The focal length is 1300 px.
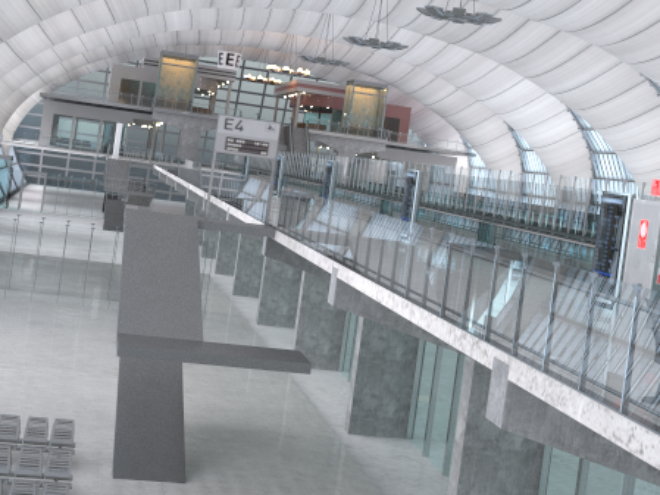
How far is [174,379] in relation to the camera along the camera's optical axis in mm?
30306

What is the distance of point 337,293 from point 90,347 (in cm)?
2034

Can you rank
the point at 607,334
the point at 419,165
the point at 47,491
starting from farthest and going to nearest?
1. the point at 419,165
2. the point at 47,491
3. the point at 607,334

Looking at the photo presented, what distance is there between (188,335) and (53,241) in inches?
1038

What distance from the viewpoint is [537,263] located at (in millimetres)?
12936

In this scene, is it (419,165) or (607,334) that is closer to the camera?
(607,334)

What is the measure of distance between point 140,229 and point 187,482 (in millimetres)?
6404

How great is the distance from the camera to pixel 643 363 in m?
10.2

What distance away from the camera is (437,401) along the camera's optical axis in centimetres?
3183

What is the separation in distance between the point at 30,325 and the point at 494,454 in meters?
24.8

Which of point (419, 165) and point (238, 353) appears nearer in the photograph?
point (238, 353)

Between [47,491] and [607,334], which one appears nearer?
[607,334]

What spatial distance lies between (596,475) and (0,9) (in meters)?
47.3

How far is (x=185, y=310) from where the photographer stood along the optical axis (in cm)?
2720

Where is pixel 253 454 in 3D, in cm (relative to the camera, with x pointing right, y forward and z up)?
(-169, 2986, -465)

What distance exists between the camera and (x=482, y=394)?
23966 millimetres

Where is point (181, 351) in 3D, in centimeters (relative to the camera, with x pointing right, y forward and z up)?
(-272, 2457, -192)

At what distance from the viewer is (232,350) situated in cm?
2550

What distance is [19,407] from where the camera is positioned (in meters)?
31.9

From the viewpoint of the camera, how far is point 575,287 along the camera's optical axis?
11.8 m

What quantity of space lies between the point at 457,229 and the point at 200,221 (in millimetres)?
6550

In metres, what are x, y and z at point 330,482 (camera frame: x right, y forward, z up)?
(0.02, 28.11, -4.98)

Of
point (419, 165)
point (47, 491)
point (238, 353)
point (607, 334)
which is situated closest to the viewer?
point (607, 334)
